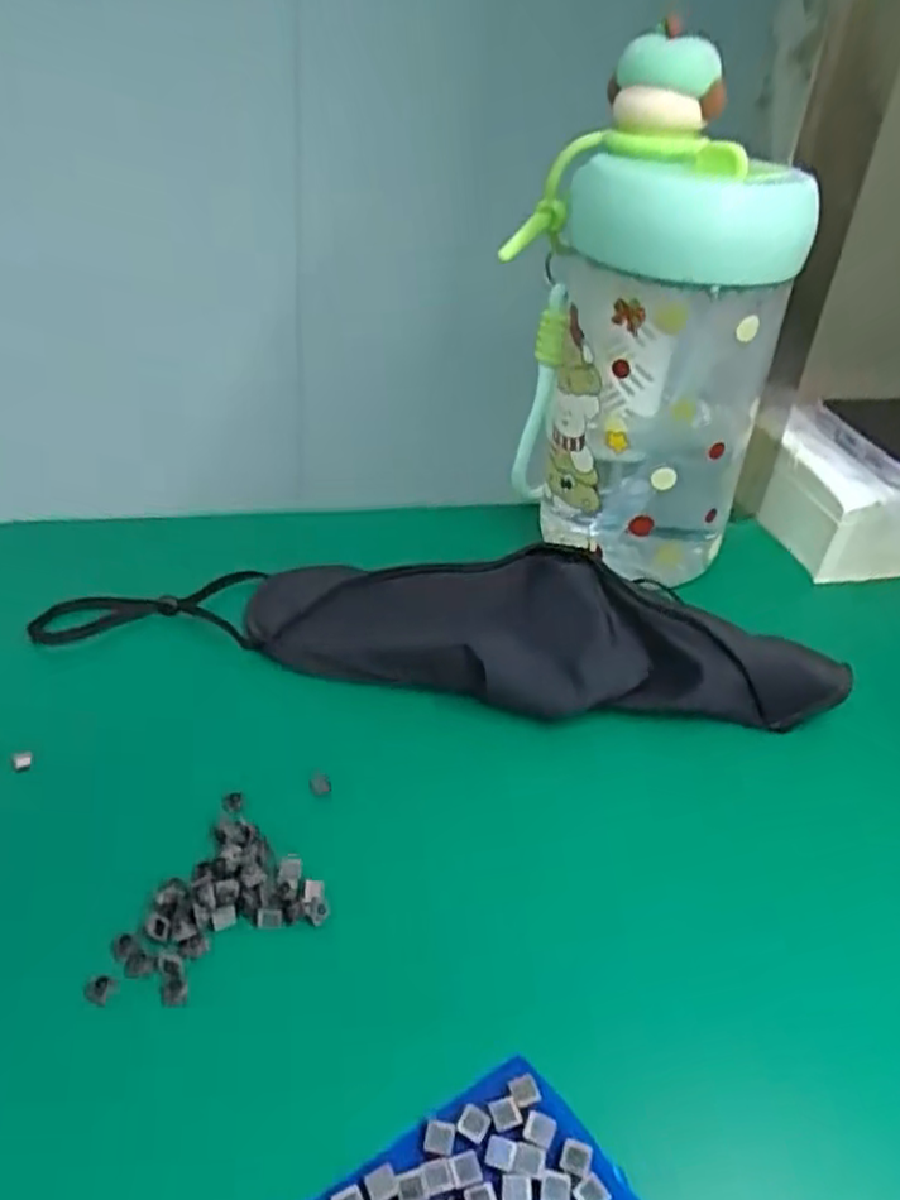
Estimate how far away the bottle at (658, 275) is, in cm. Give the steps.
Endpoints: (702, 35), (548, 543)
Actual span ≈ 20.9 cm
Span in pixels = √((702 − 548)² + (543 − 35)²) = 531 px
Focal length ≈ 880 px
Distance = focal length × actual span ÷ span in pixels = 880 × 20.9 ÷ 531 = 34.6 cm
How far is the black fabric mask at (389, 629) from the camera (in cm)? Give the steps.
Endpoints: (36, 618), (845, 665)
Actual span ≈ 29.6 cm
Span in pixels = √((845 − 36)² + (665 − 618)²) = 810 px
Distance = focal length × actual span ÷ span in pixels = 880 × 29.6 ÷ 810 = 32.2 cm
